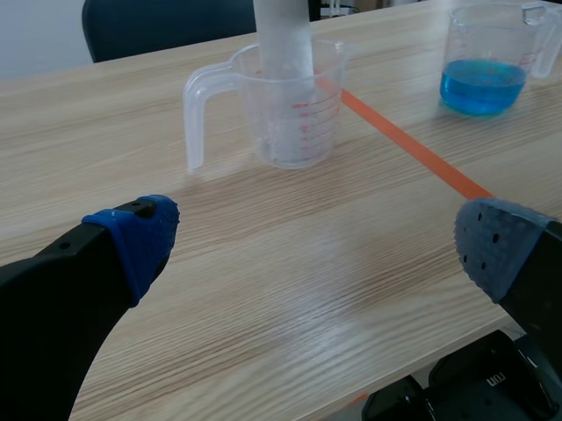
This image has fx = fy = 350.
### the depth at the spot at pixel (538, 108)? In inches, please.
14.3

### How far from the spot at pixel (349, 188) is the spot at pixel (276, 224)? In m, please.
0.071

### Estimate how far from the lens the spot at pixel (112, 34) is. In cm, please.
64.9

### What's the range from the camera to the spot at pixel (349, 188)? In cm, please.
28.3

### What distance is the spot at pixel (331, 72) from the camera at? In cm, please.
24.1

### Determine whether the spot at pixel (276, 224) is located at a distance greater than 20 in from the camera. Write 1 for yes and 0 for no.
0

